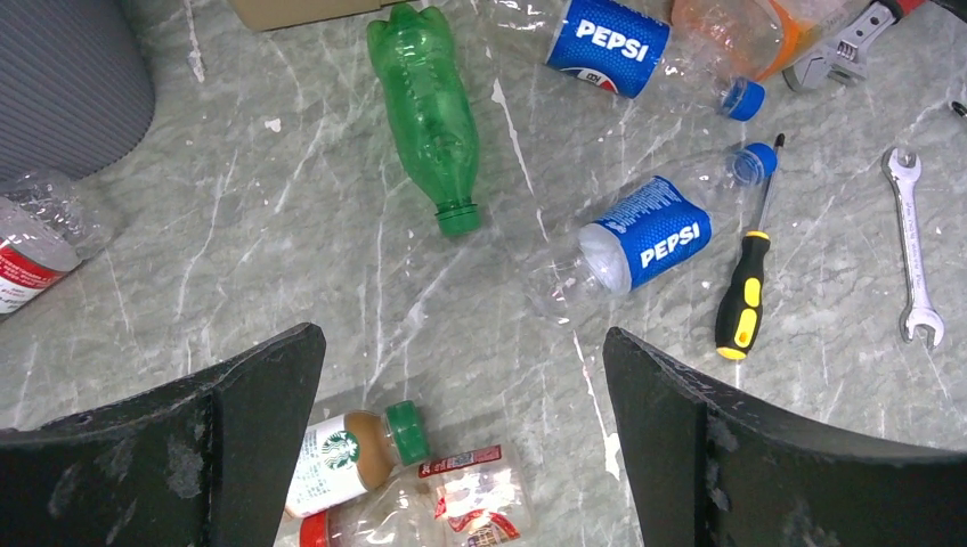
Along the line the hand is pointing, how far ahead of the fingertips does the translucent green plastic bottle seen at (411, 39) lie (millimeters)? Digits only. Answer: 253
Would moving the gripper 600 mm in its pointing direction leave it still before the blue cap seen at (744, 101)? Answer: Nope
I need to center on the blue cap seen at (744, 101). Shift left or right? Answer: right
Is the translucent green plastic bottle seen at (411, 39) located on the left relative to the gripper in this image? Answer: Yep
